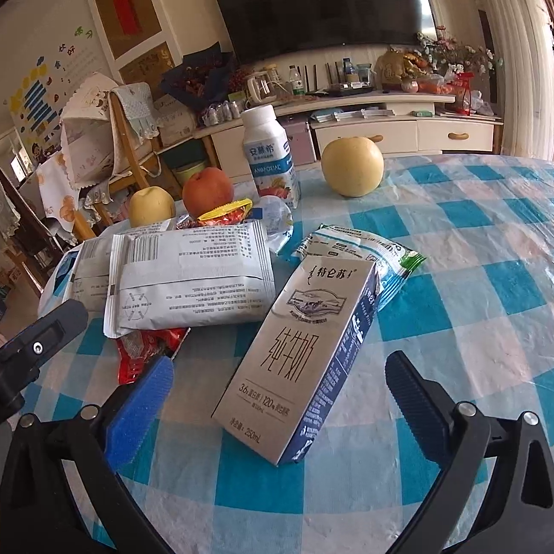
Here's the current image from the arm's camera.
Operator: Can you estimate how wide the silver milk carton actually is?
[A] 4.1cm
[B] 6.2cm
[C] 2.8cm
Robot: [B]
Operator: From the green-white wrapper at [365, 252], how far is the silver milk carton at [305, 354]?
[A] 17.9cm
[B] 10.1cm
Robot: [B]
Operator: Between the silver milk carton and the green-white wrapper, which is nearer the lens?
[A] the silver milk carton
[B] the green-white wrapper
Robot: [A]
